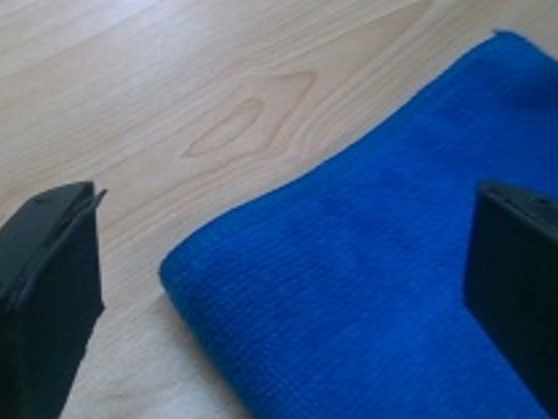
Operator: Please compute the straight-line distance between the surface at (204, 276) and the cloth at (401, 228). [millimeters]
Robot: 64 mm
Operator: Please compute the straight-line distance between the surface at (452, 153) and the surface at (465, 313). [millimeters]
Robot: 53 mm
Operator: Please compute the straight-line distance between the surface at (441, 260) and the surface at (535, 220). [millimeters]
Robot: 90 mm
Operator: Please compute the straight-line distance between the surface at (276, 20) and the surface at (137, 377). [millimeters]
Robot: 147 mm
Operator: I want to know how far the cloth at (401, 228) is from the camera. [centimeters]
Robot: 17.6 cm
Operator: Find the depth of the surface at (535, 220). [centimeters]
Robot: 8.6 cm
